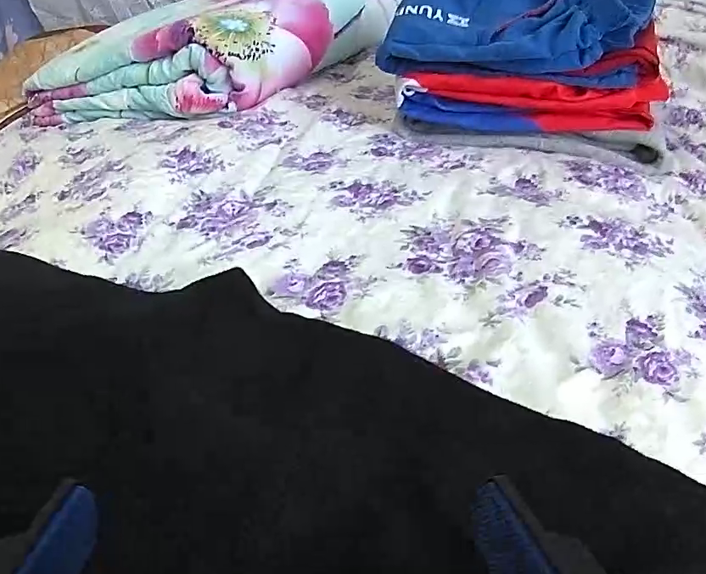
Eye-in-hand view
Depth of pixel <579, 362> from the viewer?
About 20.3cm.

Which is the more distant of the pants @ <148, 410> and the folded floral quilt @ <199, 53>?
The folded floral quilt.

How far apart, point to point, are the folded floral quilt @ <199, 53> and the pants @ <148, 410>?
About 42.3cm.

Tell me how far into the scene pixel <320, 175> sits, measured from the camera.
About 37.8cm.

Give me the depth of pixel <679, 242>.
About 28.0cm.

Along the viewing direction, how far away is pixel <367, 354>?
About 19.8cm.

How far away from the viewer does pixel <179, 22> sit?
About 49.1cm.

Nearer to camera: pixel <210, 526>, or pixel <224, 36>?
Pixel <210, 526>.

